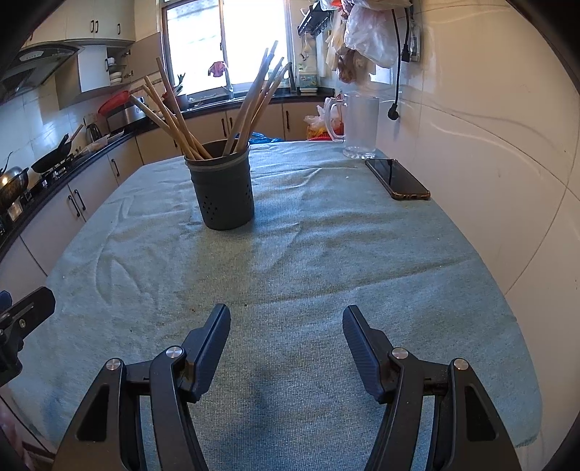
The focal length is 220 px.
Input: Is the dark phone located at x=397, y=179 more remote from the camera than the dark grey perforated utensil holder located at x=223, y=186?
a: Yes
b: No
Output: a
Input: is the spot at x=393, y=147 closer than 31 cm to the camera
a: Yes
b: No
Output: b
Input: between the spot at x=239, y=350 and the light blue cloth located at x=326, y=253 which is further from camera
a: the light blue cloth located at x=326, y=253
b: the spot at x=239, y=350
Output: a
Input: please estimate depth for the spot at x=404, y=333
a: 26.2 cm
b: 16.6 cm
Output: b
